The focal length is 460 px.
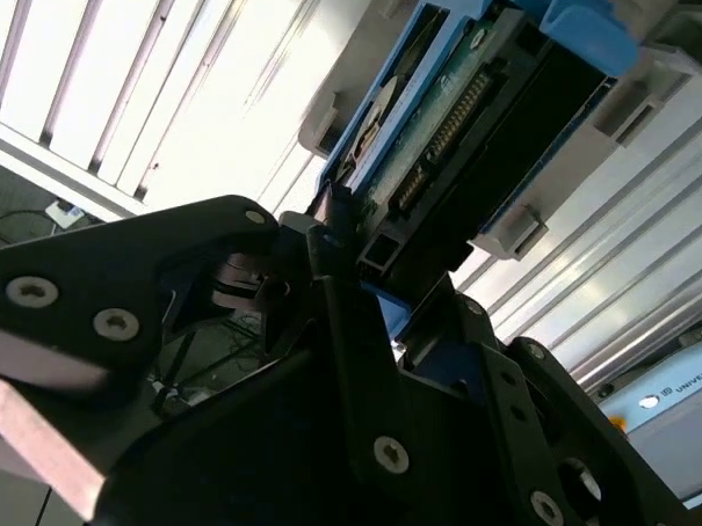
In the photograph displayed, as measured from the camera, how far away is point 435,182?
11.2 cm

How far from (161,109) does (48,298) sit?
320mm

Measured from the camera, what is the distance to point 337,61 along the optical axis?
1.053 feet

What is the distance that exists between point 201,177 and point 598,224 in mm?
332

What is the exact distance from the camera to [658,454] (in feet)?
1.604

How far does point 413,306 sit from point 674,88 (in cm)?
32.0

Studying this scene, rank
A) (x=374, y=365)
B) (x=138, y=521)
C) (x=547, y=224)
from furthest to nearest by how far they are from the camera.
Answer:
(x=547, y=224) → (x=374, y=365) → (x=138, y=521)

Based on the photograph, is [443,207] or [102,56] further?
[102,56]

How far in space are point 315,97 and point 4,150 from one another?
0.255 m

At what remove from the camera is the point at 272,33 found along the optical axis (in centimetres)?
31.4

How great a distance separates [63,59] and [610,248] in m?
0.459

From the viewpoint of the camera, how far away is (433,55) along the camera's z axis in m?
0.136

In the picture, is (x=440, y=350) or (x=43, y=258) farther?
(x=440, y=350)

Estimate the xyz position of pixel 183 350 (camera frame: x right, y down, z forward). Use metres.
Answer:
(-0.485, 0.254, 1.331)

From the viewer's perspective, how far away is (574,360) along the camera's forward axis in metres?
0.467

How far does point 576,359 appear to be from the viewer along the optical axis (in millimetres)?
466

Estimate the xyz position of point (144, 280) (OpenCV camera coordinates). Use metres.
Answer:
(-0.035, 0.003, 0.076)

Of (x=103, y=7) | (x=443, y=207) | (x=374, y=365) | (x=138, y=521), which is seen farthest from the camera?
(x=103, y=7)

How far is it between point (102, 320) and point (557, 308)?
43.4 cm

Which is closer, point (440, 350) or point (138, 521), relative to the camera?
point (138, 521)

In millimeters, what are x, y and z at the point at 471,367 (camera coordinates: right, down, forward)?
(26, 23, 101)

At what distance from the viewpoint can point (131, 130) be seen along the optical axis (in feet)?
1.158

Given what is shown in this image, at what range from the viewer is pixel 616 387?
452 millimetres
